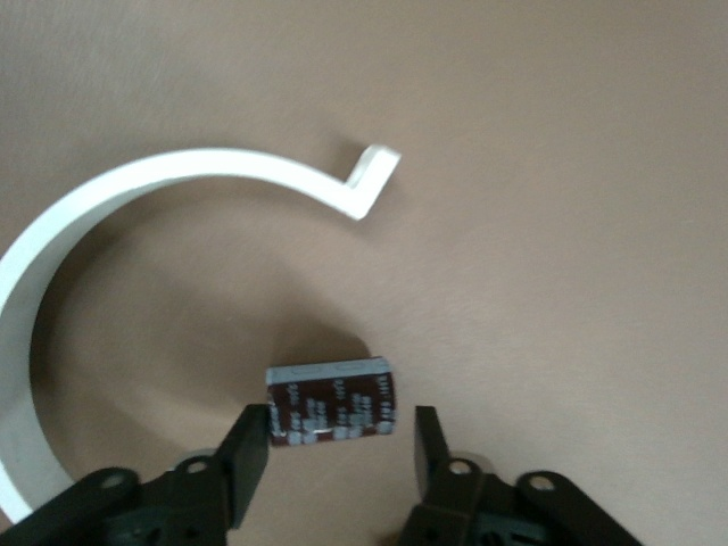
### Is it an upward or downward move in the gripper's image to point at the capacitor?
Move the hand up.

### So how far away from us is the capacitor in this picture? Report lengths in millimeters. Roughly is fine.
The camera is 147 mm from the capacitor.

